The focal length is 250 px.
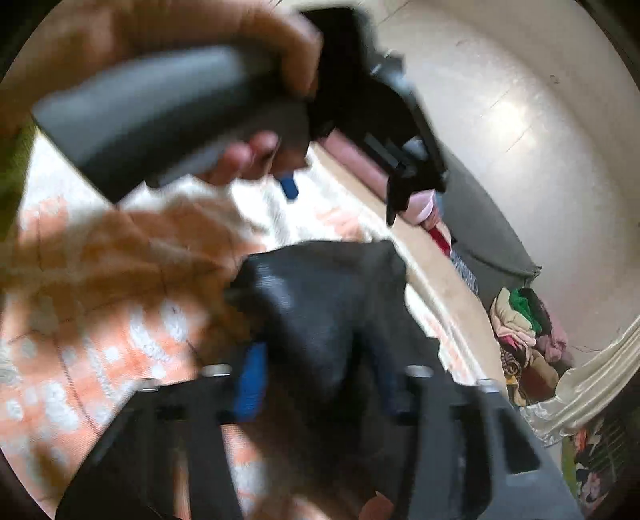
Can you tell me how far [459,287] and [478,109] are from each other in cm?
178.4

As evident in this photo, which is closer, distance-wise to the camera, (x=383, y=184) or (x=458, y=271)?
(x=383, y=184)

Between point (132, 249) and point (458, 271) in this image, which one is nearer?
point (132, 249)

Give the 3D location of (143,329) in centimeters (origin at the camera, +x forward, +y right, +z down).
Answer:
(10.9, -9.9, 3.8)

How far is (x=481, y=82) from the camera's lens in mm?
1468

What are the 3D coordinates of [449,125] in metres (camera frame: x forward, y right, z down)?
(1.737, 1.184, -1.242)

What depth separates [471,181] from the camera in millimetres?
1673

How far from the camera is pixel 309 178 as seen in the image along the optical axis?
0.444 m

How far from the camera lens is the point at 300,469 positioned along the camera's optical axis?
112 millimetres

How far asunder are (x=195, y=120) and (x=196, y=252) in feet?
0.404

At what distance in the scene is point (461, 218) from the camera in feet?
5.538

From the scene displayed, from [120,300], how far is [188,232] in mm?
83

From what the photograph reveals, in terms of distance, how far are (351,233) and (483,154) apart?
2.086m

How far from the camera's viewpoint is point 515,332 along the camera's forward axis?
1.168m

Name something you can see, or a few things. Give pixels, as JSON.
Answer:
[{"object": "garment", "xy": [320, 303]}]

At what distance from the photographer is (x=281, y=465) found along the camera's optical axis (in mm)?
109

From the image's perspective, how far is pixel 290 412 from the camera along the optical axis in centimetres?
13.9

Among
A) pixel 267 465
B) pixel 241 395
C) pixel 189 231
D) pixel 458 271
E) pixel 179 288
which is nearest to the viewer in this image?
pixel 241 395
